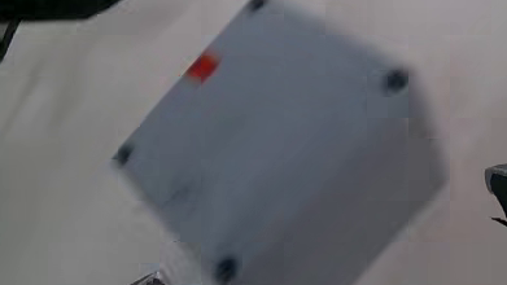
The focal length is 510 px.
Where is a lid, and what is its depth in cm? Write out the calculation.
Pixel: (258, 157)
Edge pixels: (194, 257), (384, 53)
Apparent span = sqrt((384 - 194)^2 + (257 - 53)^2) = 279 px
Actual span: about 8.2 cm
Depth = focal length * actual span / apparent span = 510 * 8.2 / 279 = 15.0 cm
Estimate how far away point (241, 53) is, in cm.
16.8
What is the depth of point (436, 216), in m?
0.185
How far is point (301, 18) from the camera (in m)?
0.168
